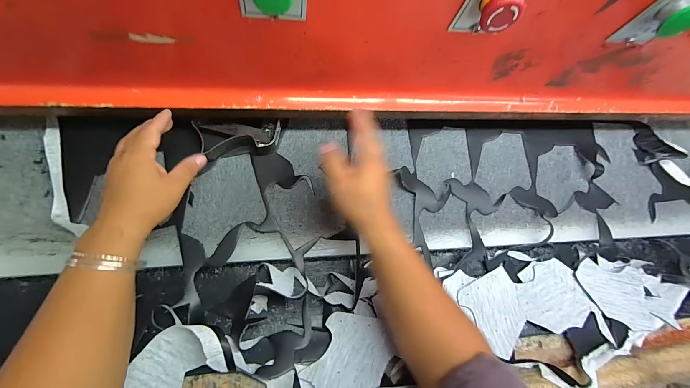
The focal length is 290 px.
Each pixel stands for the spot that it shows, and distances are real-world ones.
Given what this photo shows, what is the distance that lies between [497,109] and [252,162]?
0.394 meters

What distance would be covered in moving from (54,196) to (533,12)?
24.05 inches

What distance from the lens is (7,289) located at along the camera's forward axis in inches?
14.67

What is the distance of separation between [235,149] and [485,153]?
421mm

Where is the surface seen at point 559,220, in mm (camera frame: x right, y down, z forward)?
(373, 46, 506)

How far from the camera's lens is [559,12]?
30.7 cm

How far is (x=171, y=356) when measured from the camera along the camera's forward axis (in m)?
0.353

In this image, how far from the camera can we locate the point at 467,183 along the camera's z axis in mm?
493

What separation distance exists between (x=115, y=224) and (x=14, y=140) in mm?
263

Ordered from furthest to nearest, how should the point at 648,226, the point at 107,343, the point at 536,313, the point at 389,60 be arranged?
the point at 648,226
the point at 536,313
the point at 389,60
the point at 107,343

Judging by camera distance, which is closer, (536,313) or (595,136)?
(536,313)

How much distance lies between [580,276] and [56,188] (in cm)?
80.9

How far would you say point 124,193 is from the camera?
11.59 inches

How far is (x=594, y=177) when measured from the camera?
0.524 meters

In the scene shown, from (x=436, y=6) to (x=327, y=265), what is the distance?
14.24 inches

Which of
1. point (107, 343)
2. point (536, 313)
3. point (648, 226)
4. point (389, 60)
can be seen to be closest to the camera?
point (107, 343)

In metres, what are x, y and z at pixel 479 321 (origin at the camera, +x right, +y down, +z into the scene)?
(0.208, 0.197, 0.449)

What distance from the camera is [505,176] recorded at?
0.510 metres

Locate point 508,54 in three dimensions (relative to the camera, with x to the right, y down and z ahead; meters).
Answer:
(0.207, -0.177, 0.367)

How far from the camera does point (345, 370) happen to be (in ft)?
1.293

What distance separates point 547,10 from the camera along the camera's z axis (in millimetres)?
306

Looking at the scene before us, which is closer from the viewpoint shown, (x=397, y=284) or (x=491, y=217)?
(x=397, y=284)
